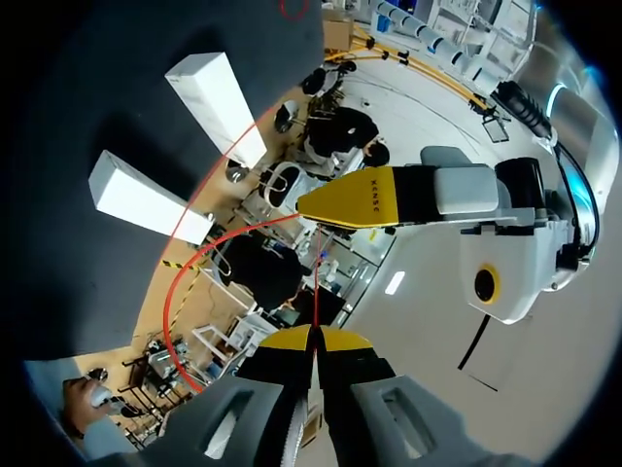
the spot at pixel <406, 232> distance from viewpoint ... 558.5 centimeters
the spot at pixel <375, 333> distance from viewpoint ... 362.6 centimeters
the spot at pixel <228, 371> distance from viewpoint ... 230.0 centimeters
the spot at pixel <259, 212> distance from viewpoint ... 207.9 centimeters
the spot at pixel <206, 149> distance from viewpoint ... 40.3 centimeters
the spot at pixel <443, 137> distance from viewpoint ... 207.6 centimeters
